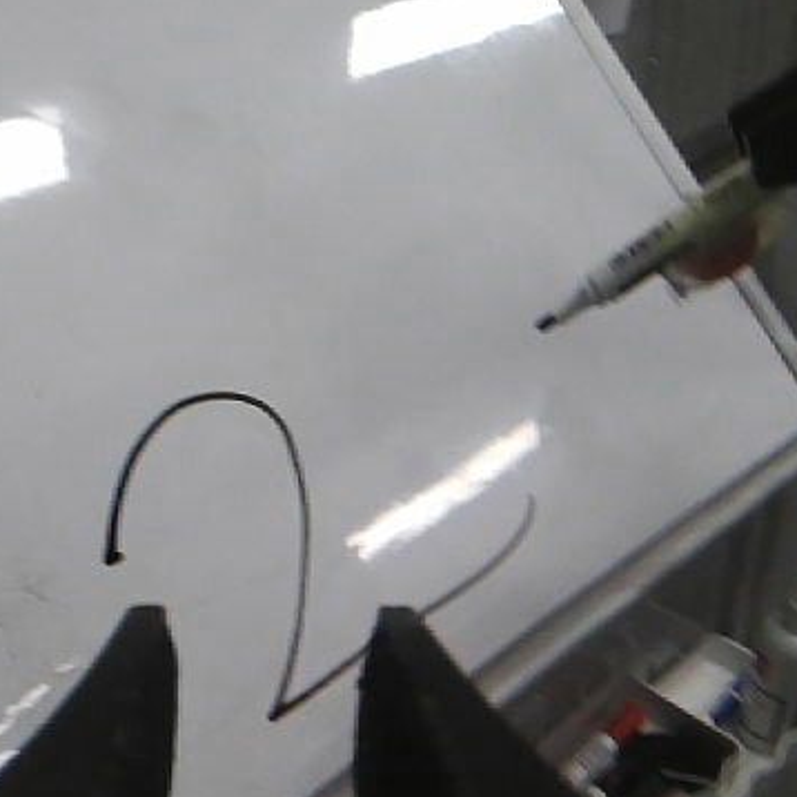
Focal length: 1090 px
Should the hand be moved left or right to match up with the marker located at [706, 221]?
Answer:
right
